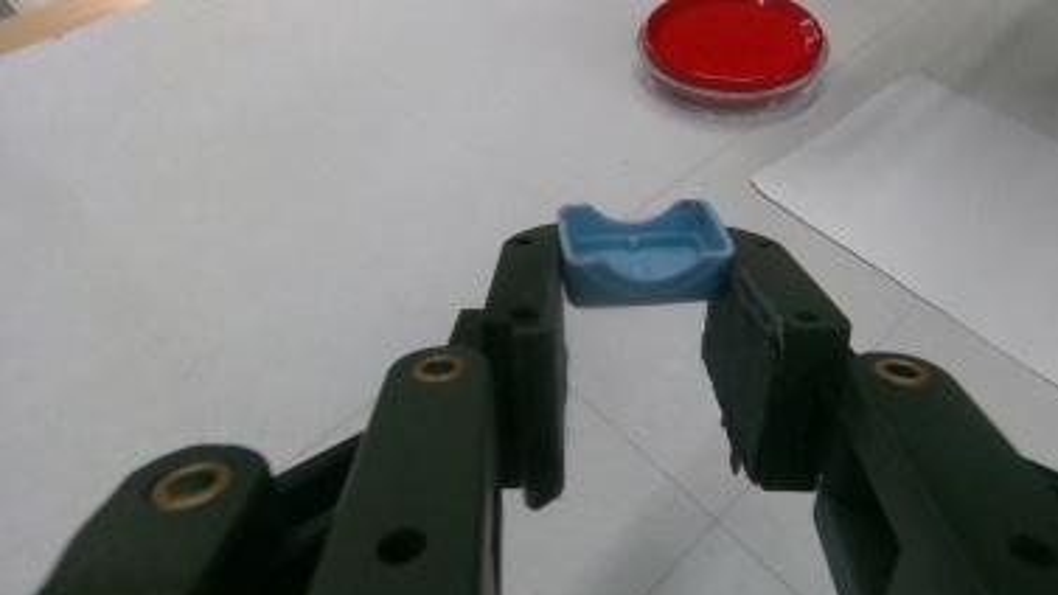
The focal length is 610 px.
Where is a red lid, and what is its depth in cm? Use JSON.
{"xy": [728, 46], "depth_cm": 25.5}
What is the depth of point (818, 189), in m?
0.22
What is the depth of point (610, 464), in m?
0.16
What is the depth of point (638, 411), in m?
0.17
